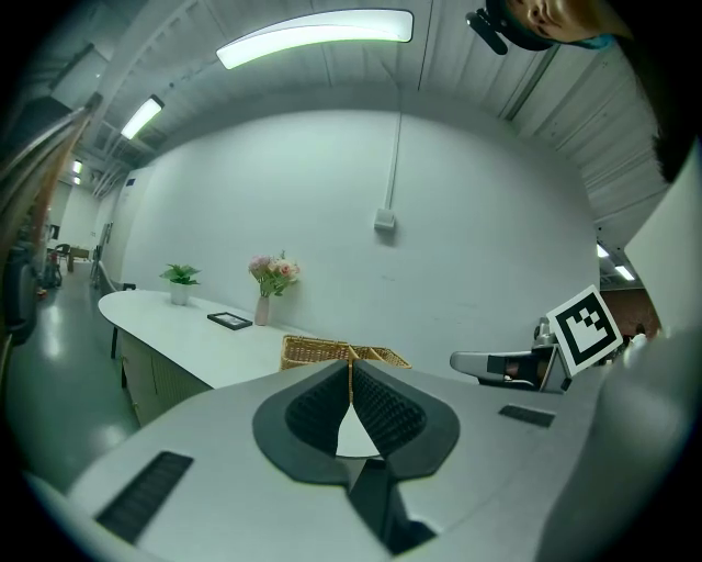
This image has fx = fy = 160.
Input: What depth would a depth sensor at the camera report for the point at <338, 177>? Don't use digits.
Output: Thirty-three inches.
Input: From where this photo was taken, how far away is the point at <321, 433>? Don't use digits.
Output: Three inches.
Input: please estimate depth for the point at <253, 357>
Don't use digits.
Output: Sixteen inches.
Input: Give me the direct distance from the point at <371, 282> to the point at <253, 357>. Don't use digits.
Output: Twenty-two inches.
Input: The point at <351, 336> is how far from the point at <402, 289>? Don't use digits.
Output: Thirteen inches.
